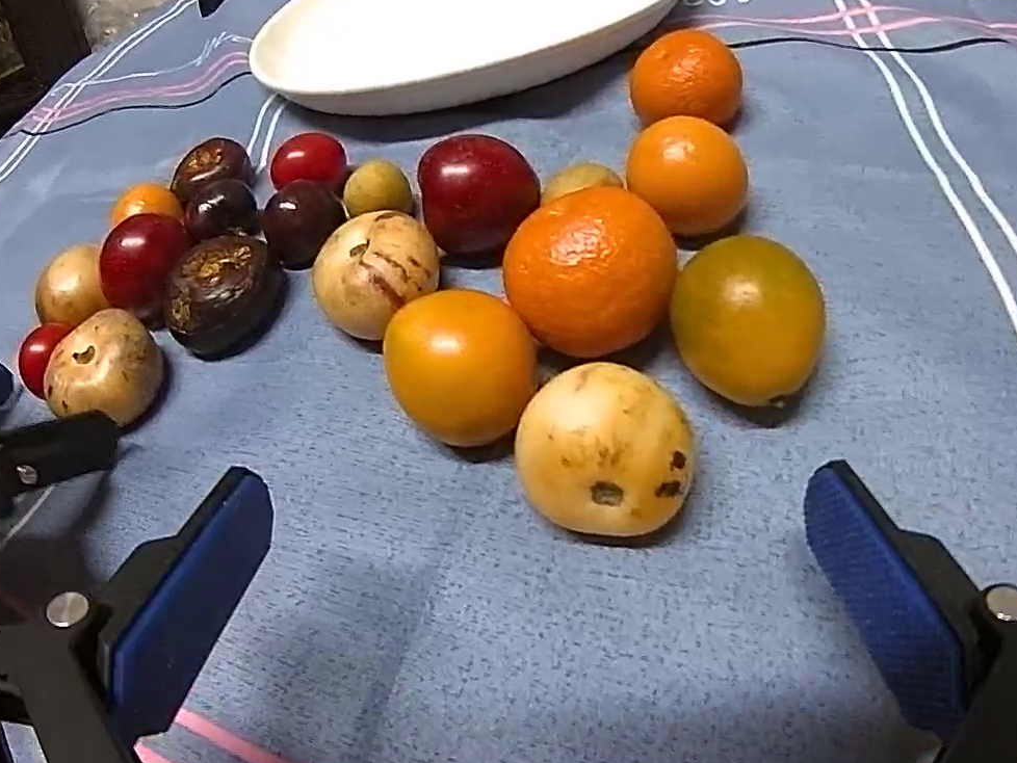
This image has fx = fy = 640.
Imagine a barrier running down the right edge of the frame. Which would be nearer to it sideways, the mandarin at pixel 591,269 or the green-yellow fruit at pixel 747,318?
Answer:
the green-yellow fruit
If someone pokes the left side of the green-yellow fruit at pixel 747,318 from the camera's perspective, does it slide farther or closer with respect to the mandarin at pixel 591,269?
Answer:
farther
